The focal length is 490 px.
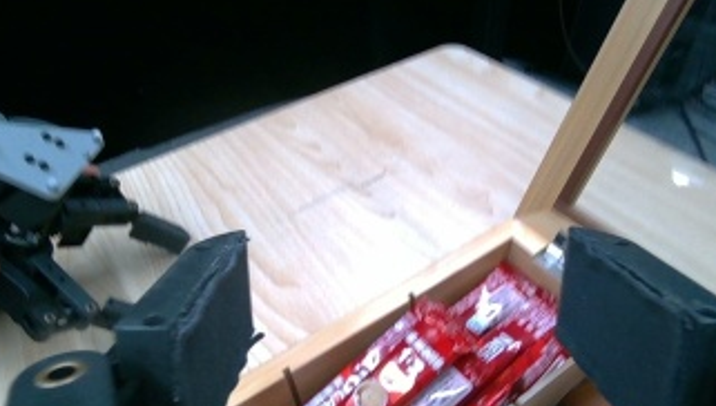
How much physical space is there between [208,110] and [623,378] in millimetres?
1247

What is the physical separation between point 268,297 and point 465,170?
0.201 metres

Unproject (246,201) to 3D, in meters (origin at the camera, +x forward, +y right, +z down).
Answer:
(0.412, -0.094, -0.001)

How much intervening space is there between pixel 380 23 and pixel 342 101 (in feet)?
3.274

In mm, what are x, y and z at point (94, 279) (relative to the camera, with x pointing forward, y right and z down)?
(359, -195, 57)

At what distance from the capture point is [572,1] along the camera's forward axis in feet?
4.679

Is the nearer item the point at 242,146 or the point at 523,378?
the point at 523,378

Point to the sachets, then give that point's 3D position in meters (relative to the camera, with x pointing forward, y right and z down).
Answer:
(395, 393), at (0.198, 0.016, 0.080)

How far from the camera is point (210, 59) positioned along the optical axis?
116.5 centimetres

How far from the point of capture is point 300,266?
0.353 metres

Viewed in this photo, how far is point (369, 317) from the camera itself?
0.228 m

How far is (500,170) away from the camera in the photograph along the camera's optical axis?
1.371 feet

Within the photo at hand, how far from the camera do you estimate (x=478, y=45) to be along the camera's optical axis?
1.541m

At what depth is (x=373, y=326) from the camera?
22.8 cm

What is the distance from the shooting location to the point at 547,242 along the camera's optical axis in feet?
0.837

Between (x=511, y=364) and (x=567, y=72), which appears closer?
(x=511, y=364)

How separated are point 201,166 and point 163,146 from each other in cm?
82.6
